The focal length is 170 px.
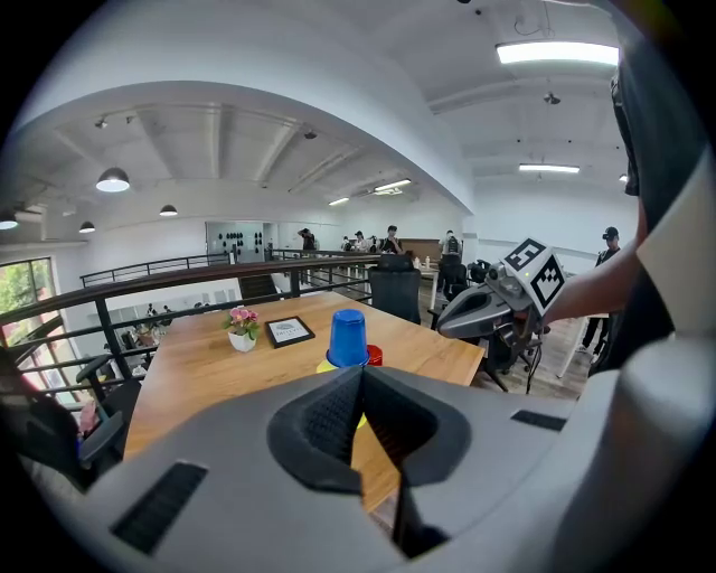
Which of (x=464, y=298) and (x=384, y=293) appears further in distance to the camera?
(x=384, y=293)

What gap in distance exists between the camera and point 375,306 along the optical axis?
5.029ft

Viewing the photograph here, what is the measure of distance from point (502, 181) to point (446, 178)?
6.955ft

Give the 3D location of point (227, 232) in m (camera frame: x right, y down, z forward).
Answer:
(-4.377, -1.761, 4.703)

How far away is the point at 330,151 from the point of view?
3.387 metres

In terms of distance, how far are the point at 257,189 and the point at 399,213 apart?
185.74 inches

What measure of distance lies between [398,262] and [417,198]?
415.7 centimetres

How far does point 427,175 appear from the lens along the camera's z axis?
2.007 meters

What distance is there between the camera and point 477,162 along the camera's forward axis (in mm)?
2915

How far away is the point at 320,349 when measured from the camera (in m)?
0.533

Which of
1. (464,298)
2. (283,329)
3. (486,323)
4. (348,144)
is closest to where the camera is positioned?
(486,323)

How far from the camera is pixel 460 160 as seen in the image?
9.043 feet

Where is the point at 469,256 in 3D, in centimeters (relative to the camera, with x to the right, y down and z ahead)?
(293.4, -73.9, 398.2)

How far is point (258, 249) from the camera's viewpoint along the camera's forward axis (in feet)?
17.298

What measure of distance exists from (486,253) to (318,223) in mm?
5173

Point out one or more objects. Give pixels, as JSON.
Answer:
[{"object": "blue cup", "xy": [349, 335]}]

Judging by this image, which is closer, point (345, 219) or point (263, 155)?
point (263, 155)

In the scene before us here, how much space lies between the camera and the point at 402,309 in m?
1.514
